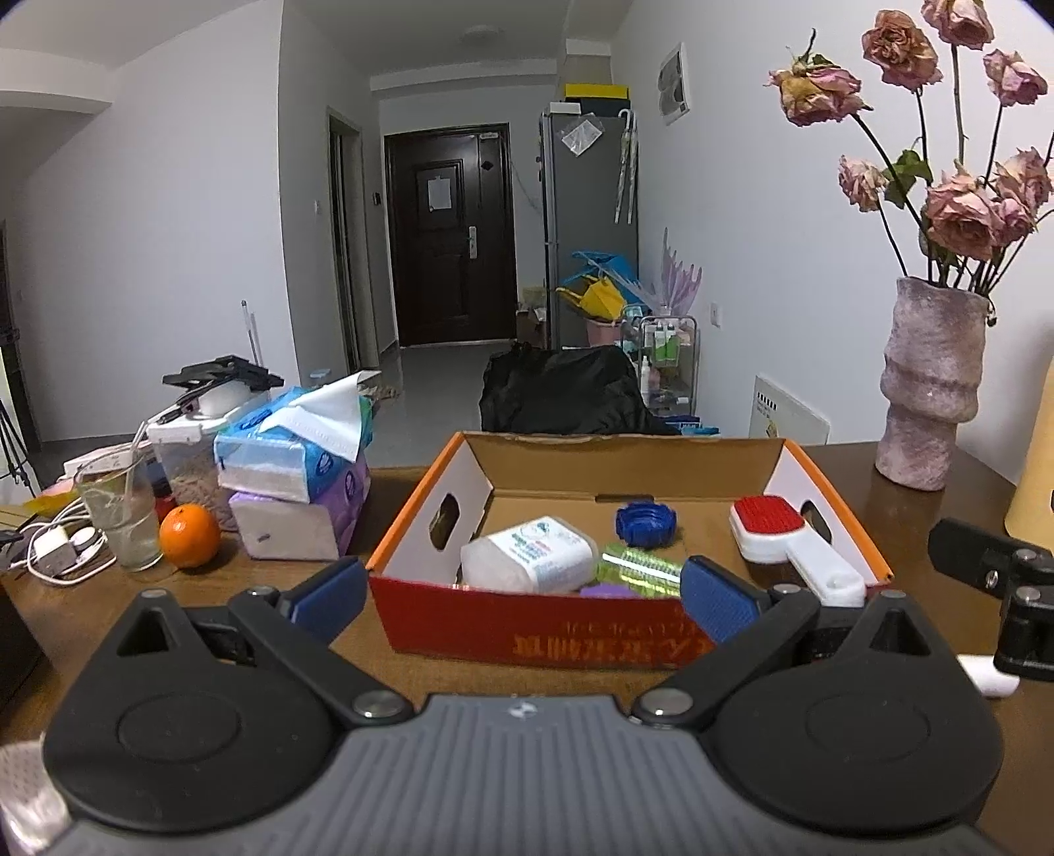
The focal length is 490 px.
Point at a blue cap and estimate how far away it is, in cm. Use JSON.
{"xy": [642, 524], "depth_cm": 40.7}
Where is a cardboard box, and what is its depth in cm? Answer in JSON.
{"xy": [488, 482], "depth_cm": 49.2}
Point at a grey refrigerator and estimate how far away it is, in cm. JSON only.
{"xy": [580, 188], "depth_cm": 262.3}
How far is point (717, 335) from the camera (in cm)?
173.2
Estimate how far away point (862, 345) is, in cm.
87.9
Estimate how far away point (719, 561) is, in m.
0.378
